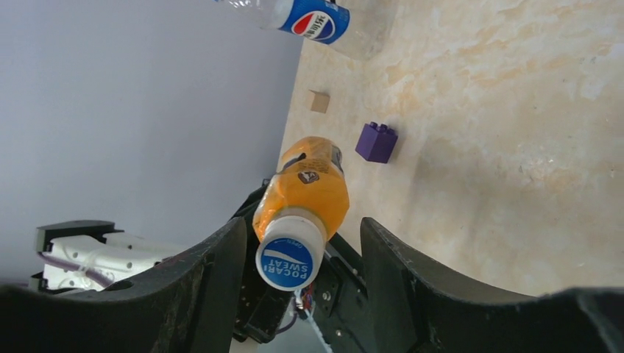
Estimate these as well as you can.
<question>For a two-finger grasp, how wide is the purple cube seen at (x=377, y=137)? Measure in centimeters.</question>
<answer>About 4.4 cm.</answer>
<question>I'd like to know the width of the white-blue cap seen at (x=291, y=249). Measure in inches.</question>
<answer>About 1.1 in.</answer>
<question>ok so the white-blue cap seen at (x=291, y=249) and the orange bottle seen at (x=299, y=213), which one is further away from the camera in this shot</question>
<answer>The orange bottle.</answer>
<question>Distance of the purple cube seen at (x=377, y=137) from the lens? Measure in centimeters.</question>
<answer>About 37.9 cm.</answer>
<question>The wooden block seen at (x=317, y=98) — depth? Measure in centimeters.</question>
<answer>About 54.1 cm.</answer>
